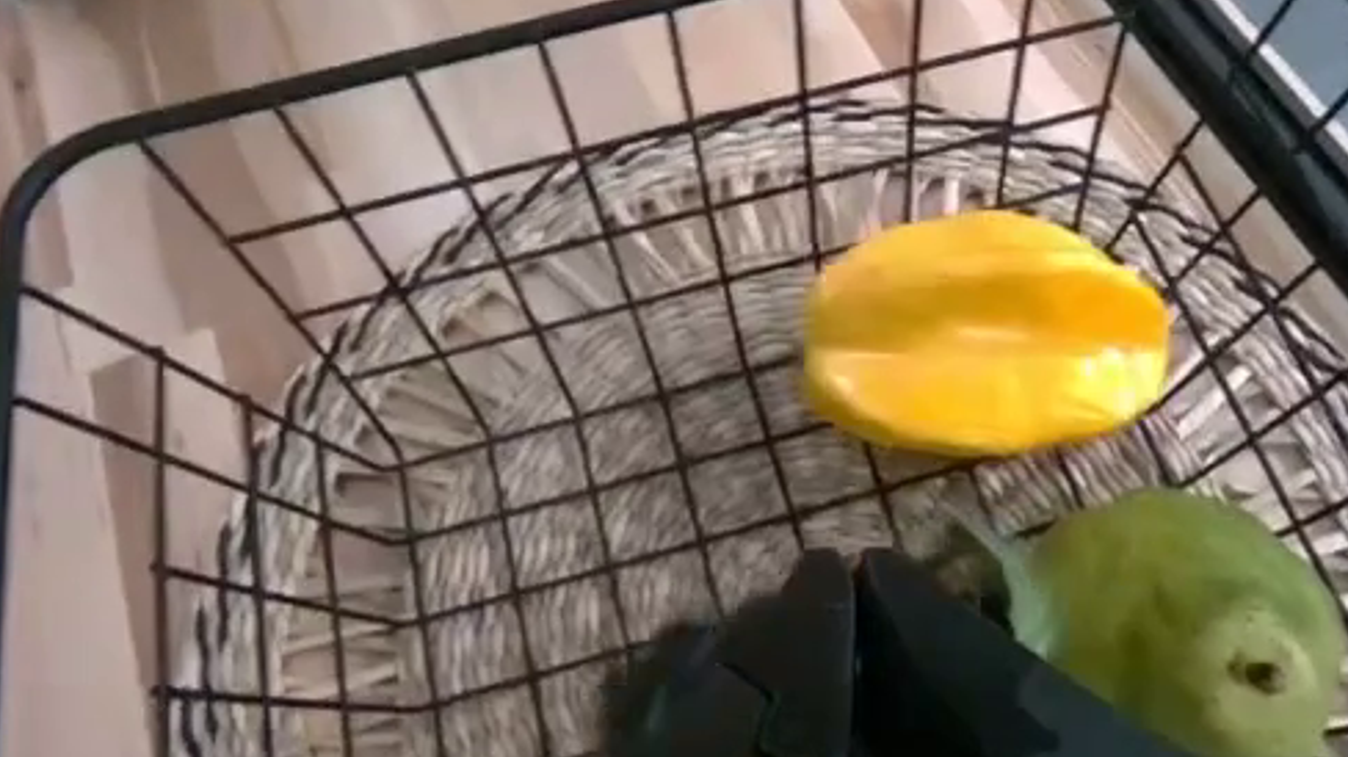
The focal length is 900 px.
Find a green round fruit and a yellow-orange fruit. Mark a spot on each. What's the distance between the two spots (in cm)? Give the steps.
Green round fruit: pixel (1178, 623), depth ≈ 17.8 cm
Yellow-orange fruit: pixel (987, 330), depth ≈ 23.6 cm
Offset in the image plane ≈ 6.9 cm
Depth offset = 23.6 − 17.8 = 5.8 cm
Total distance = √(offset in the image plane² + depth offset²) = √(6.9² + 5.8²) = 9.0 cm
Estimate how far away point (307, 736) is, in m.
0.257
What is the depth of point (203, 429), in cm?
29.9
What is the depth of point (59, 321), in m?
0.316
